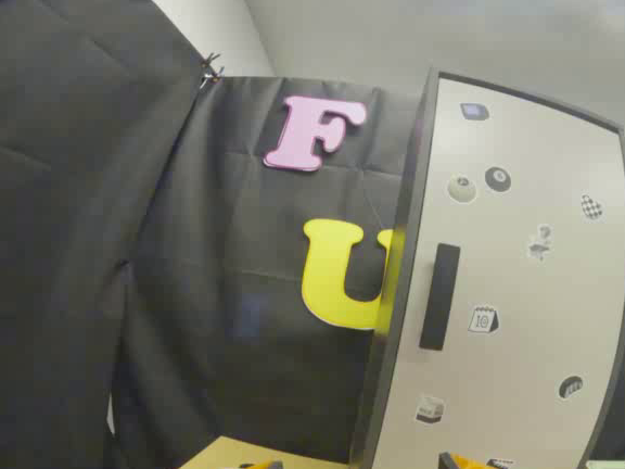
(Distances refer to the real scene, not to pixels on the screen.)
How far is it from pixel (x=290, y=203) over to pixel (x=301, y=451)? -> 32.0 in
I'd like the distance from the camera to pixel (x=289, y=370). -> 33.8 in
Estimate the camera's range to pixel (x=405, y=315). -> 16.4 in
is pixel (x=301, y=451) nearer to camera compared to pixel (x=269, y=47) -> yep
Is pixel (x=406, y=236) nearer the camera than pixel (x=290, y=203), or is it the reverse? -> pixel (x=406, y=236)
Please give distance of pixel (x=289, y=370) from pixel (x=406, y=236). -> 24.1 in
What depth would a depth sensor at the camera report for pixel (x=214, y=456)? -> 27.6 in
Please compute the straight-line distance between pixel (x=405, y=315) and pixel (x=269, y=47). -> 113.9 in
